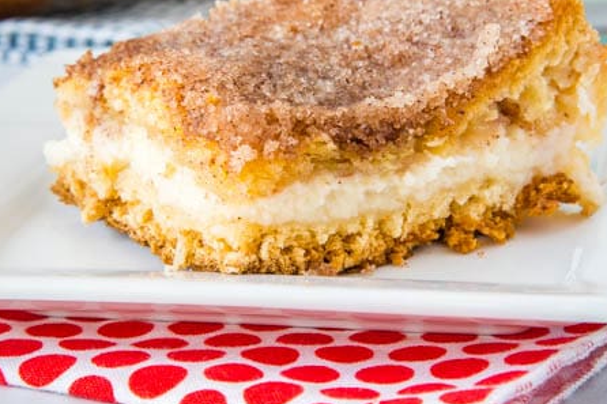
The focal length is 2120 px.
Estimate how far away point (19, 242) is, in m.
0.36
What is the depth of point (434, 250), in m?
0.35
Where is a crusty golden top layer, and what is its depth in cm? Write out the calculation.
Pixel: (330, 53)
Endpoints: (72, 106), (579, 4)
Apparent span = sqrt((579 - 72)^2 + (106 - 4)^2) = 517 px
Real span: about 8.8 cm
Distance from the camera = focal length * real span / apparent span = 2120 * 8.8 / 517 = 36.1 cm
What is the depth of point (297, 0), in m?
0.39
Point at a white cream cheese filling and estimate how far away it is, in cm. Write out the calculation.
Pixel: (331, 189)
Endpoints: (53, 165), (592, 177)
Apparent span = sqrt((592 - 53)^2 + (177 - 165)^2) = 539 px
Real span: about 8.9 cm
Distance from the camera = focal length * real span / apparent span = 2120 * 8.9 / 539 = 35.0 cm
